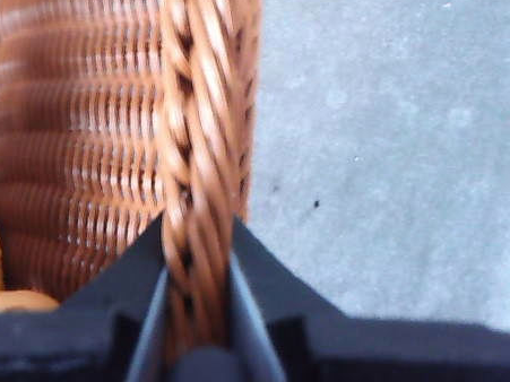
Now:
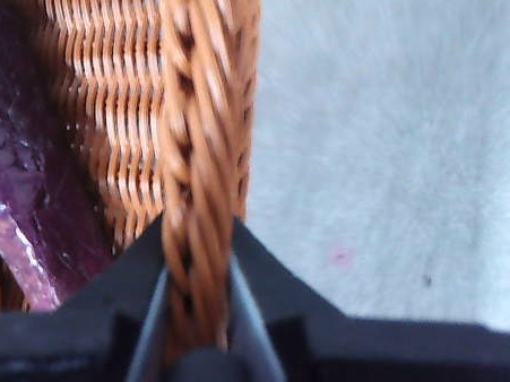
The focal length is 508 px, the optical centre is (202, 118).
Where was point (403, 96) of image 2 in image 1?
out of view
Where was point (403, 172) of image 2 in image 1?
out of view
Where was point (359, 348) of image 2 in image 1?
on the gripper
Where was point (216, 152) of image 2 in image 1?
moved
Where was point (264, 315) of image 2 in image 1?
on the gripper
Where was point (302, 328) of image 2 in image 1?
on the gripper
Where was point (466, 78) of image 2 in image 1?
out of view
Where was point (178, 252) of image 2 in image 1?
on the gripper
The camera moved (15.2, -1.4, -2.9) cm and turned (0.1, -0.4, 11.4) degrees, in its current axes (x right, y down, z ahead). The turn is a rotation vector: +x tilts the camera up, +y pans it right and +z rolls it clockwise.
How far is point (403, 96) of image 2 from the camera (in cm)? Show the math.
Same point in image 1: out of view, so can't triangulate
Depth by eye ≈ 23.2 cm
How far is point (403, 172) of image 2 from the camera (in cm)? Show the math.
Same point in image 1: out of view, so can't triangulate
Depth by eye ≈ 22.8 cm
